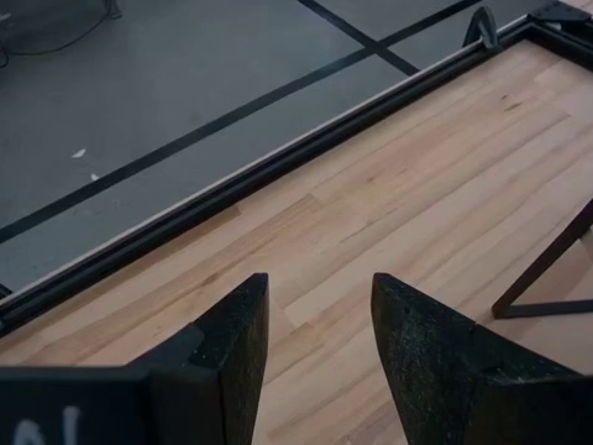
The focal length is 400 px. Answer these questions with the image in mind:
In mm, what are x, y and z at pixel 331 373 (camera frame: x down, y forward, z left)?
(129, 340, -30)

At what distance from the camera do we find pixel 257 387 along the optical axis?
0.288 ft

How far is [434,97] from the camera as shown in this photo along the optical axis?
1.746 ft

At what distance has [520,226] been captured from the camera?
410 mm

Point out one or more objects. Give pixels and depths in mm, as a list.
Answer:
- dark shelf leg (546, 258): 269 mm

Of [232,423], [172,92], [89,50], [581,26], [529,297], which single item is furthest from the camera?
[89,50]

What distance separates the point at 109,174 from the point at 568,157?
1.669 metres

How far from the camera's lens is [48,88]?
2073mm

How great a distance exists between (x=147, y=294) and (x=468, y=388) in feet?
1.237

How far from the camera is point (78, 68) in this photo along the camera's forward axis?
2.163 meters

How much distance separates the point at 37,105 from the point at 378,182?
215.8 centimetres

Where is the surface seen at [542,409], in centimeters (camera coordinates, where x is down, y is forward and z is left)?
(2.1, 4.5, -2.8)

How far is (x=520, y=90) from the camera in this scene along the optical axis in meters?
0.531

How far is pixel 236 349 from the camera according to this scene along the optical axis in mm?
67

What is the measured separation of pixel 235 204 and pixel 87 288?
0.175 meters

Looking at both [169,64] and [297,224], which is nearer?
[297,224]

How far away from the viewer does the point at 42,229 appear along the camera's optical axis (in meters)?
1.549

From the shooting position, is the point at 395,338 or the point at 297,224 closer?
the point at 395,338
